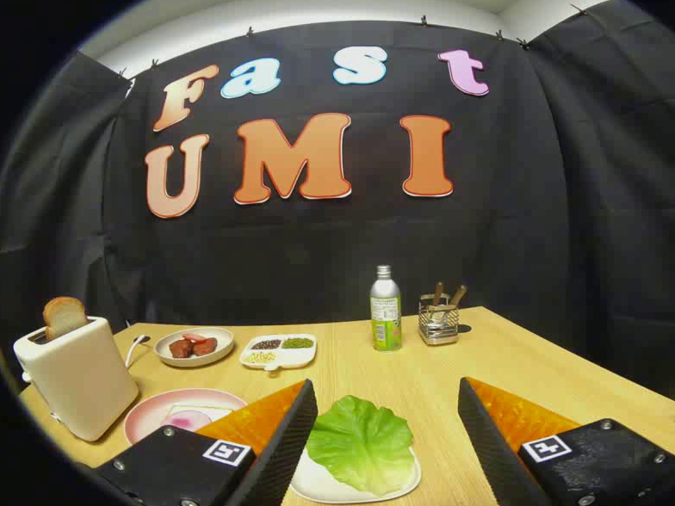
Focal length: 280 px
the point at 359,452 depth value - 219 millimetres
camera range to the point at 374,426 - 266 millimetres
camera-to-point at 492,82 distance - 756 millimetres
